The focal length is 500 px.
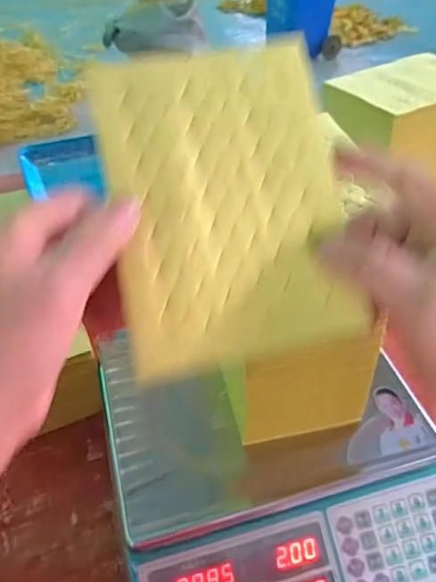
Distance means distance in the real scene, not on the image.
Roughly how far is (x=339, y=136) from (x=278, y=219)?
0.585 feet

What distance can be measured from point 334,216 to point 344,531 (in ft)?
1.02

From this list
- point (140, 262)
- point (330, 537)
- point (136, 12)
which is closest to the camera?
point (140, 262)

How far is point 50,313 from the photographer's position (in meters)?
0.21

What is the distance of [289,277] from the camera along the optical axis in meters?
0.25

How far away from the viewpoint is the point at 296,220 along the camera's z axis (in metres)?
0.26

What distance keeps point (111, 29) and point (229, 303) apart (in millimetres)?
2383

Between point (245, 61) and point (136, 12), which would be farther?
point (136, 12)

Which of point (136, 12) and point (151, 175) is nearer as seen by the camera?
point (151, 175)

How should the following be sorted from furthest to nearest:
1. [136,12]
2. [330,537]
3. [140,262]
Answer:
[136,12] → [330,537] → [140,262]

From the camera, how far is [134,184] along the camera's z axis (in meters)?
0.25

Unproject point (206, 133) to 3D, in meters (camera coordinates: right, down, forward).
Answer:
(-0.006, -0.082, 0.256)

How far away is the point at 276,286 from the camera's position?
0.25 m

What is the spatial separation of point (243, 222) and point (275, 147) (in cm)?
4.4

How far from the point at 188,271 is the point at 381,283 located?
0.301 ft

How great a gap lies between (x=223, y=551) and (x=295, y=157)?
331mm

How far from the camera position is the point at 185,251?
0.808 feet

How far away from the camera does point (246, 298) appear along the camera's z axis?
248 millimetres

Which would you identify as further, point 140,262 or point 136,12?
point 136,12

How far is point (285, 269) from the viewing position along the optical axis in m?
0.25

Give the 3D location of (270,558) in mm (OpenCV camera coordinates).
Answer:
(44, 225, 422)

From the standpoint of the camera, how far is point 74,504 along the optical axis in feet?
1.68

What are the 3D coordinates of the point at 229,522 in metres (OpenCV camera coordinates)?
(0.010, 0.200, 0.433)
